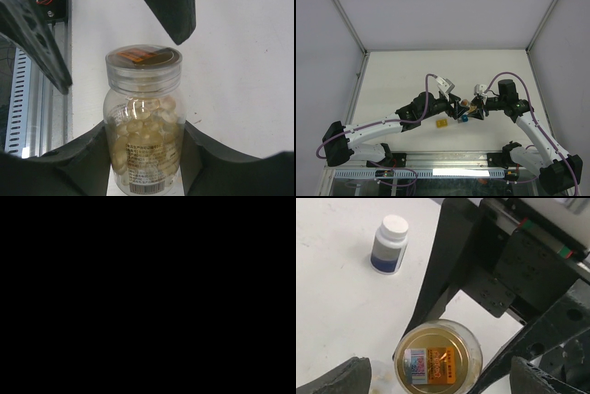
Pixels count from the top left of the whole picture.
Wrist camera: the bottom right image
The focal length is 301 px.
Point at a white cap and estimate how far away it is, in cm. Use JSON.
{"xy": [395, 225], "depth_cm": 43.4}
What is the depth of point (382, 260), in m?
0.466
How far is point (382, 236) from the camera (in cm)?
44.1
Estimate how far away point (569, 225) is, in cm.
14.7
